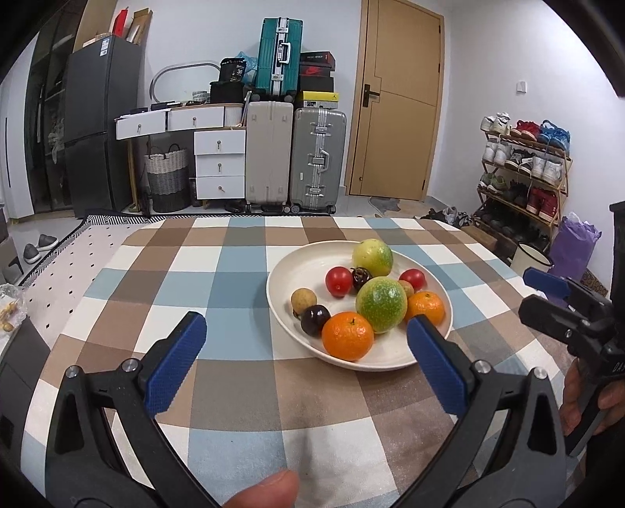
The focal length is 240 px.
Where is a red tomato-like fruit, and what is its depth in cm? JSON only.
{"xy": [339, 277], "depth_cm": 25.3}
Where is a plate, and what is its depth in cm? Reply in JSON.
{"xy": [307, 265], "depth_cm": 30.5}
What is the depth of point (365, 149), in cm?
239.4
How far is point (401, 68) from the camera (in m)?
1.975
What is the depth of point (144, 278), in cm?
26.1
